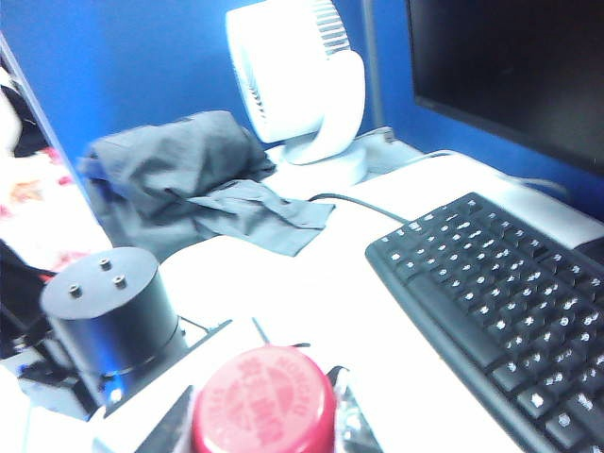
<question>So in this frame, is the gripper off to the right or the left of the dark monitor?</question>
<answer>Left.</answer>
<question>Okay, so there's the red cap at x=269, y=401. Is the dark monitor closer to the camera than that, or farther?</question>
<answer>Farther.</answer>
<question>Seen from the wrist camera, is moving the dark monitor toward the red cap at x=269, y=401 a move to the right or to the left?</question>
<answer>Left.</answer>
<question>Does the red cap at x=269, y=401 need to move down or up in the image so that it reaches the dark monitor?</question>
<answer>Up.</answer>
